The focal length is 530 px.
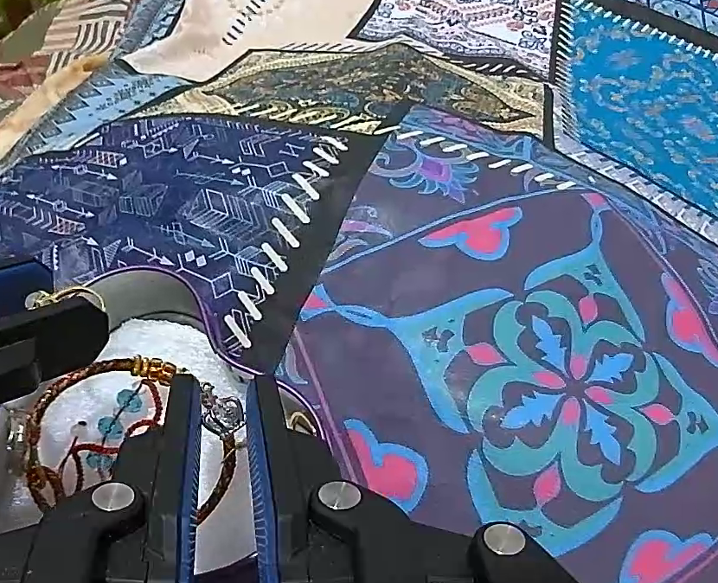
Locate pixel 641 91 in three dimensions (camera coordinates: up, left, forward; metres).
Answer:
(0.156, -0.248, 0.383)

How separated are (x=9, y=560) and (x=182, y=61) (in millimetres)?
400

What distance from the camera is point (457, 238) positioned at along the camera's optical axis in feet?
0.61

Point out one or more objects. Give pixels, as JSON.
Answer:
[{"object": "red braided bracelet", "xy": [92, 382]}]

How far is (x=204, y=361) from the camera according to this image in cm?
15.1

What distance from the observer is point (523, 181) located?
207 mm

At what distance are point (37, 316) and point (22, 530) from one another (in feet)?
0.19

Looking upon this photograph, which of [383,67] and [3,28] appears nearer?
[383,67]

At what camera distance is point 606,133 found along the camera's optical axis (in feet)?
1.05

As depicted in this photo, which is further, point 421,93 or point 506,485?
point 421,93

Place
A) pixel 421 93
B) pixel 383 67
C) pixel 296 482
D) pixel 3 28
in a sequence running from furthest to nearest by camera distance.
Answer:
pixel 3 28, pixel 383 67, pixel 421 93, pixel 296 482

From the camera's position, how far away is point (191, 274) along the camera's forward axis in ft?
0.61

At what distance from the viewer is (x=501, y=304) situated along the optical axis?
0.17 m

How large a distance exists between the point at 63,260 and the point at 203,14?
1.079 feet

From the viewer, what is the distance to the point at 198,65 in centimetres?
38.0

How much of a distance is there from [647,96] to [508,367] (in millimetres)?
348

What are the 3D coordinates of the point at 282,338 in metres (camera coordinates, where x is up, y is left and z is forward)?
(-0.016, 0.025, 0.175)

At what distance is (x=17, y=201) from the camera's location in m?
0.22
